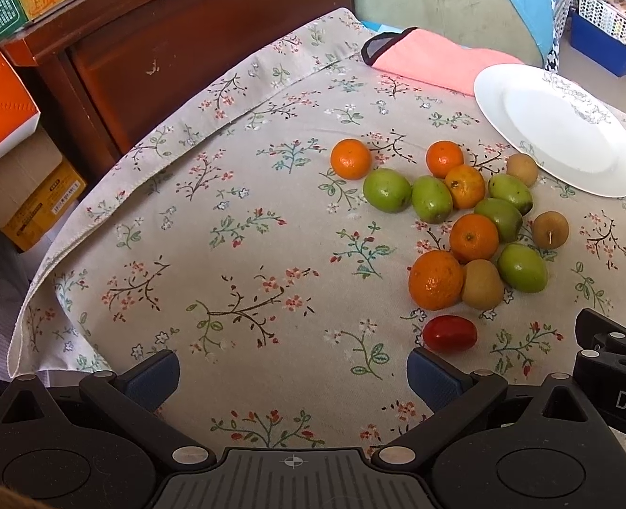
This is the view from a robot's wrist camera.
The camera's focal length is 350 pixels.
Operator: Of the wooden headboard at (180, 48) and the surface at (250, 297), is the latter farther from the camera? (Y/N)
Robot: N
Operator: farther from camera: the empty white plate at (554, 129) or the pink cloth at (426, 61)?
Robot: the pink cloth
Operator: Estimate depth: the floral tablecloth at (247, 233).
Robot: roughly 0.242 m
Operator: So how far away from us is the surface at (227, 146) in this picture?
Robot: roughly 0.307 m
